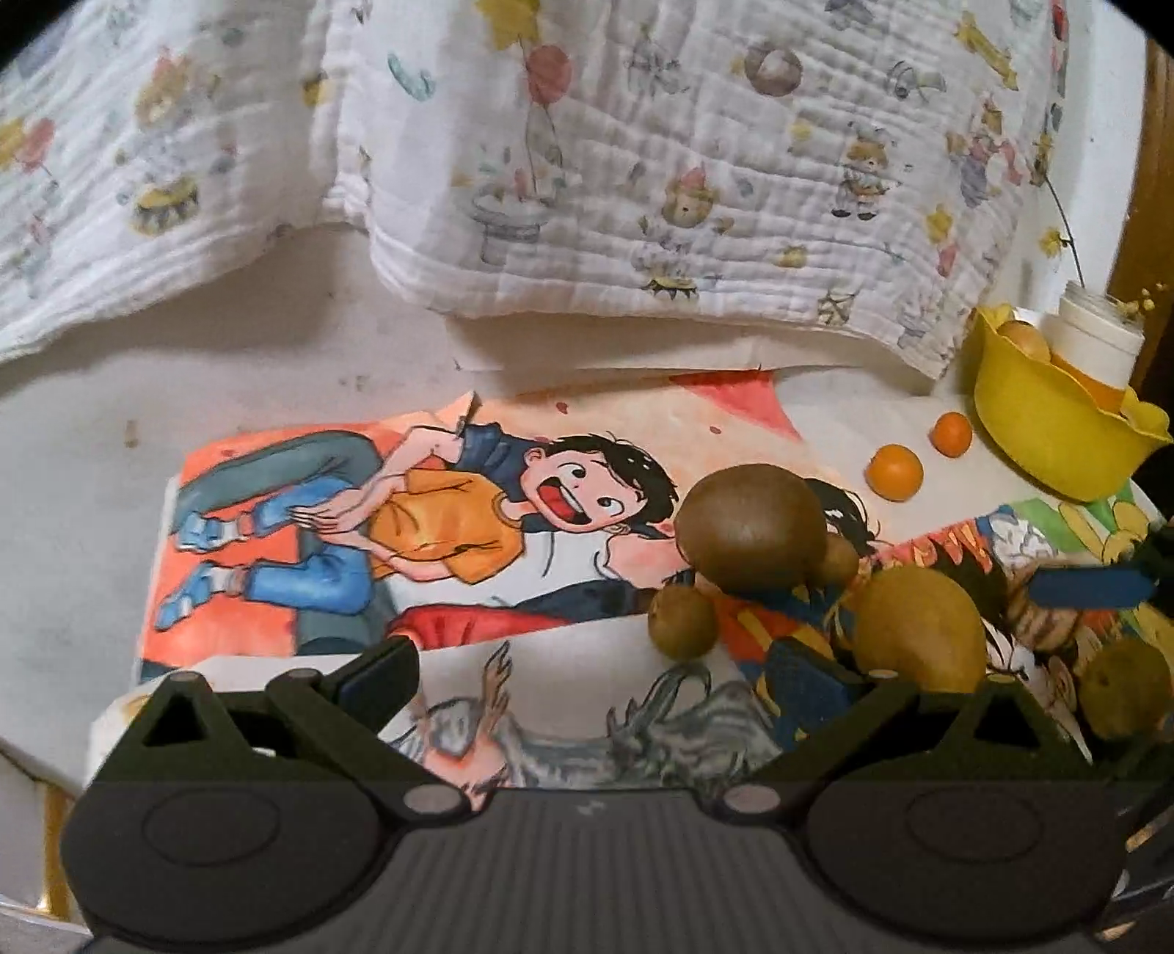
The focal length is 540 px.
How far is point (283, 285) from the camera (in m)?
0.226
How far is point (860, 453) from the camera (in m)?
0.343
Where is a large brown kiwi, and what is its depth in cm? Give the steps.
Location: (752, 528)
Edge pixels: (745, 465), (756, 591)
Apparent span = √((756 − 745)² + (591 − 465)²) = 126 px
Actual span ≈ 5.5 cm
Distance = focal length × actual span / apparent span = 540 × 5.5 / 126 = 23.6 cm
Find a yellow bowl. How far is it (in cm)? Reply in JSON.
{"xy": [1033, 409], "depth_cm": 30.9}
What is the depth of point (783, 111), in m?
0.218
